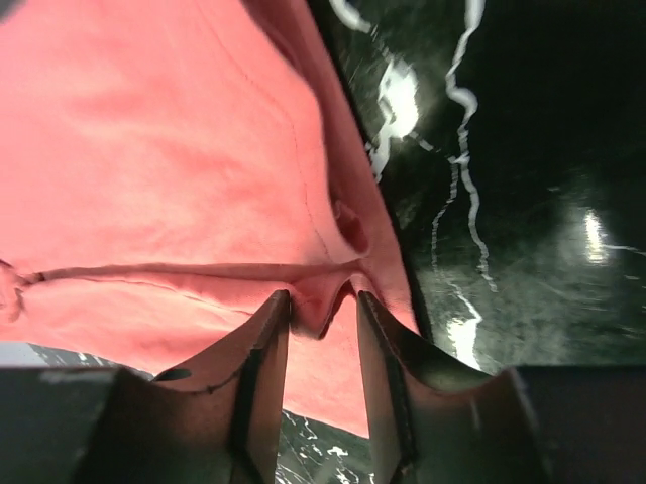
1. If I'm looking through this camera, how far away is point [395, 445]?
I'd say 3.2 inches.
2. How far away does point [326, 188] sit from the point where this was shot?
It's 5.2 inches away.
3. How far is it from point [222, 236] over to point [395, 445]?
Approximately 4.9 inches.
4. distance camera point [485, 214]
Its depth is about 4.7 inches.
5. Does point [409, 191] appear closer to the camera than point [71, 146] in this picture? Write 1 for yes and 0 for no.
1
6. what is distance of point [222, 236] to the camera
Estimated at 7.0 inches.
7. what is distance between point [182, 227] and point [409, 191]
Straight line: 4.6 inches.
